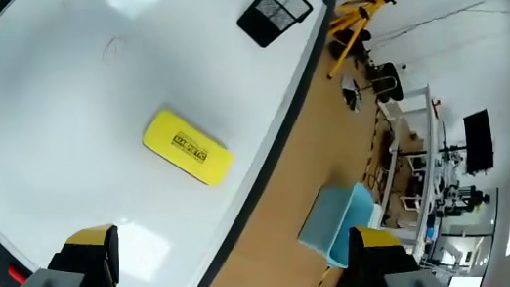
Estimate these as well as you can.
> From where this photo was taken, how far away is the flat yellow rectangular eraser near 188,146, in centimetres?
That's 23.9 centimetres.
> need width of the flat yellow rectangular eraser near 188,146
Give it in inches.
Somewhere near 2.0 inches.
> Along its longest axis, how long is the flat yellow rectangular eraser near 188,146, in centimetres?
I'd put the flat yellow rectangular eraser near 188,146 at 11.1 centimetres.
